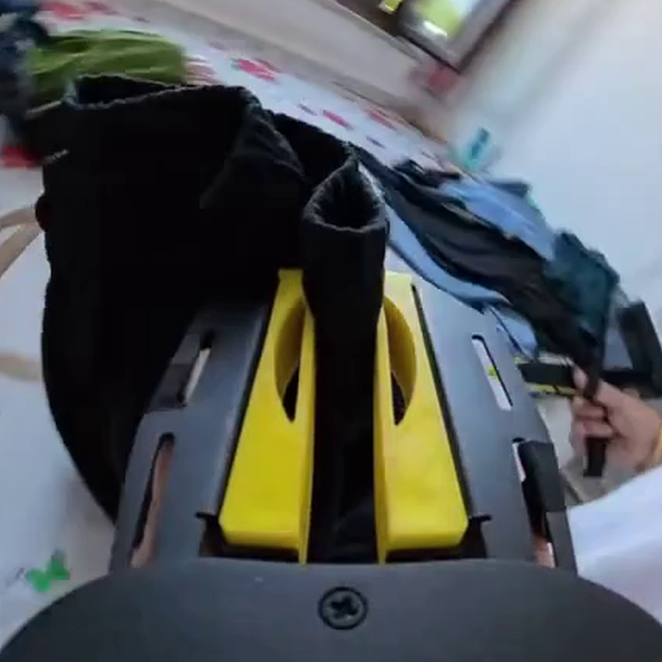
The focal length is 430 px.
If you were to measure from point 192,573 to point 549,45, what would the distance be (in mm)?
2494

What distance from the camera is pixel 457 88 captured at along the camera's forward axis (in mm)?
2151

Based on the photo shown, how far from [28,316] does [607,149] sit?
2146mm

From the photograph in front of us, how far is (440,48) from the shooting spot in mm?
2031

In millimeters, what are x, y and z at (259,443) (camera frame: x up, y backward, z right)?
(-20, -78, -13)

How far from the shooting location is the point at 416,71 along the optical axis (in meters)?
2.079

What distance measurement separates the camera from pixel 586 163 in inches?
66.67

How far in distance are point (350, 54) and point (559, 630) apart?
2.264 metres

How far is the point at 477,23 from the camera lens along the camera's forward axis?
1903 mm

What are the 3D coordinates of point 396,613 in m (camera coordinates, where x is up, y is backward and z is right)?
(-0.037, -0.050, 0.008)

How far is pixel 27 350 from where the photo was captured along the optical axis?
0.926ft

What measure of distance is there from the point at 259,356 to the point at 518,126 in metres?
2.327

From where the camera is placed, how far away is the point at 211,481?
0.071m

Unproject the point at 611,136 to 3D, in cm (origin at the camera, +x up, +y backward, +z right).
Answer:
(85.1, -158.6, 128.5)

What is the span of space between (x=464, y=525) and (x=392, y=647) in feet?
0.082

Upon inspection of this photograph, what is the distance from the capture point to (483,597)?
51mm

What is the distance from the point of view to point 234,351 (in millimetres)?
93
